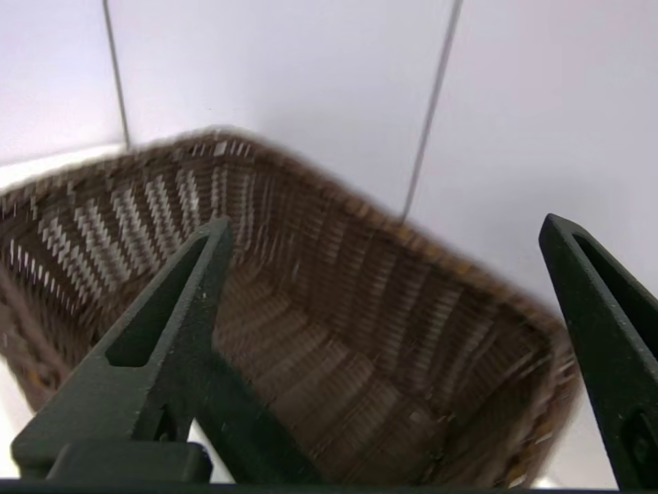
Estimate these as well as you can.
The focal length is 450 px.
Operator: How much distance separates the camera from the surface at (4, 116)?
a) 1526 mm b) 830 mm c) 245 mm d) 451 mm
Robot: d
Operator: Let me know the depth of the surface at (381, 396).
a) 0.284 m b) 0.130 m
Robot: a
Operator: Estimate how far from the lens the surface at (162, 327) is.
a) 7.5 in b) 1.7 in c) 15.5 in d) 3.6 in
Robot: d
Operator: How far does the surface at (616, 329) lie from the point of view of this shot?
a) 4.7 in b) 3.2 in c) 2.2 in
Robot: b
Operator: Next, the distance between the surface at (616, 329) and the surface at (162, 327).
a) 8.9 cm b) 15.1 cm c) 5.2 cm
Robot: a
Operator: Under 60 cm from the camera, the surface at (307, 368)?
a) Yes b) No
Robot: a
